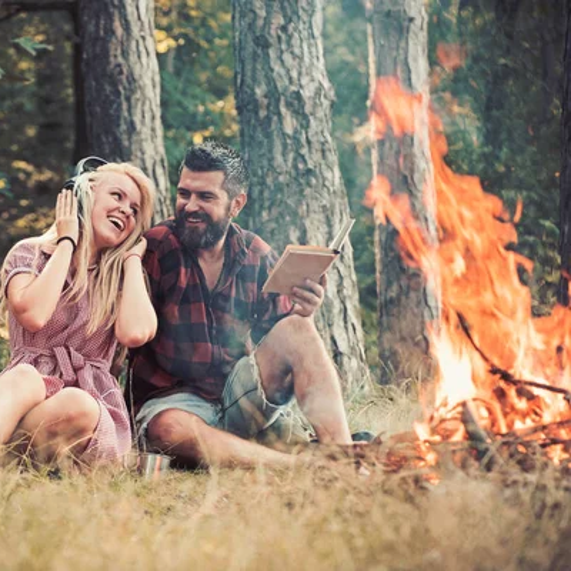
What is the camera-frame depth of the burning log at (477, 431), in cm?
368.4
